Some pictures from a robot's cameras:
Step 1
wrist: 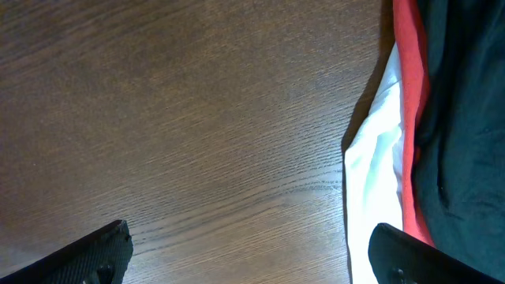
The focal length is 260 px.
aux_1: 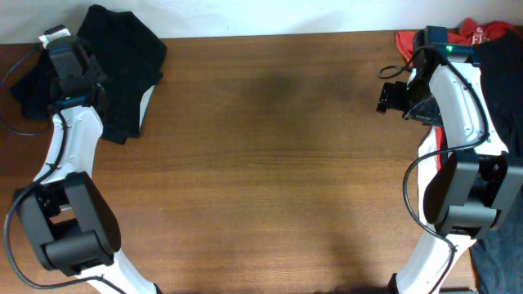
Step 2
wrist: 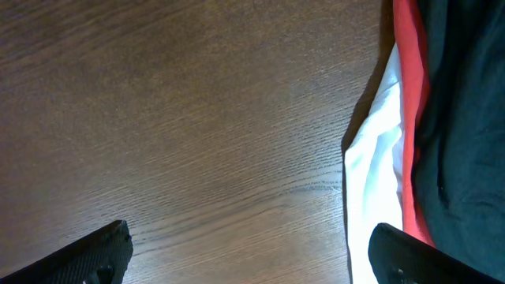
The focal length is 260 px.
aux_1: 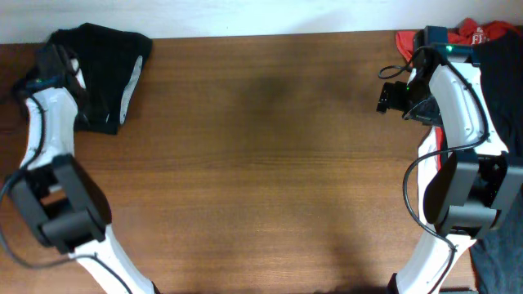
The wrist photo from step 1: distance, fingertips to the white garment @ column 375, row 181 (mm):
165
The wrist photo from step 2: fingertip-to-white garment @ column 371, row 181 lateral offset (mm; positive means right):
104
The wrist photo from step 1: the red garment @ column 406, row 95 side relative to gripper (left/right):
right
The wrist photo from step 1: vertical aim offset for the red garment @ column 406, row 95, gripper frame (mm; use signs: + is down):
-25
